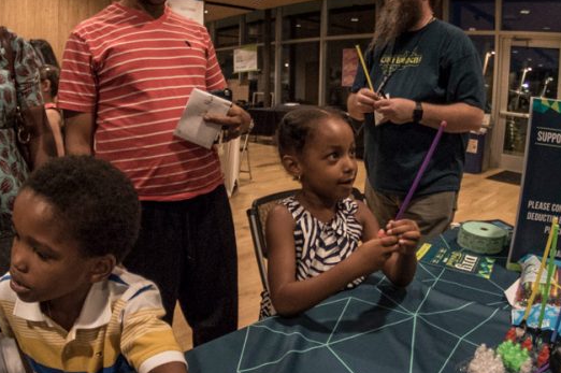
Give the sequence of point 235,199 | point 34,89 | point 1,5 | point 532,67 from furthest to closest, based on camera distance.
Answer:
point 532,67 > point 235,199 > point 1,5 > point 34,89

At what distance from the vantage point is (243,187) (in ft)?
22.7

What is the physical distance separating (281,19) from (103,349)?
1206 cm

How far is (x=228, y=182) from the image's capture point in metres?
5.92

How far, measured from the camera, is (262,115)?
972cm

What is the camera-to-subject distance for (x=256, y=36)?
13116 millimetres

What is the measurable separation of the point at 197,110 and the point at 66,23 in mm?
5447

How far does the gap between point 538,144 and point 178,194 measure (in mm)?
1139

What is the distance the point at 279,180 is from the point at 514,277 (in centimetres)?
588

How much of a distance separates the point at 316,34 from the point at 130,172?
10.7 meters

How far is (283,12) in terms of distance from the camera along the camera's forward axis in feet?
39.7

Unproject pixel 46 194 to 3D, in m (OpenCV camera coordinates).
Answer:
(-0.46, 0.02, 0.94)

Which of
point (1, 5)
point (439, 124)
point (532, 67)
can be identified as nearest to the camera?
point (439, 124)

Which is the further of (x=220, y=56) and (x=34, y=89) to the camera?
(x=220, y=56)

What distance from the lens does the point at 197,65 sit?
169 cm

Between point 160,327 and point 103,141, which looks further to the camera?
point 103,141

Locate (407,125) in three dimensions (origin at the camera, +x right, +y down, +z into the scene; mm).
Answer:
(525, -251, 2027)

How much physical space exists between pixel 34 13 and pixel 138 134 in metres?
3.98

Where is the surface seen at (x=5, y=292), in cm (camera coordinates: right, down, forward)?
(-60, 23, 104)

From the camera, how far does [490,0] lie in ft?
27.2

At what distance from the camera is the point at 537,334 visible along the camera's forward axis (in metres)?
1.09

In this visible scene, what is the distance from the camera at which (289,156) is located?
152 centimetres

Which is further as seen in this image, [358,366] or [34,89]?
[34,89]
